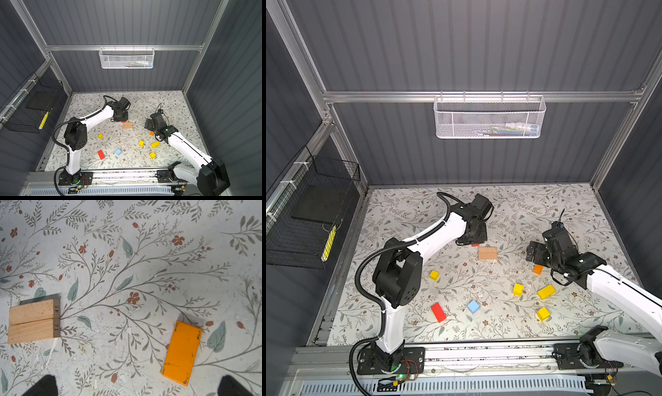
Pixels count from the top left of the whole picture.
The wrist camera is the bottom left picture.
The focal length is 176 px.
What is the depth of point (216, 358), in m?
0.192
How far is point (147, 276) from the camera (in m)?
0.229
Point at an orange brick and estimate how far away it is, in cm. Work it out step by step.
Pixel: (183, 353)
Edge pixels: (168, 349), (195, 357)
Span in the image = √((195 − 168)² + (357 − 349)²) = 28 px
Actual span ≈ 2.9 cm
Distance from the camera = focal length × actual span / span in the image = 176 × 2.9 / 28 = 18.2 cm
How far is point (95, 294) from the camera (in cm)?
24.3
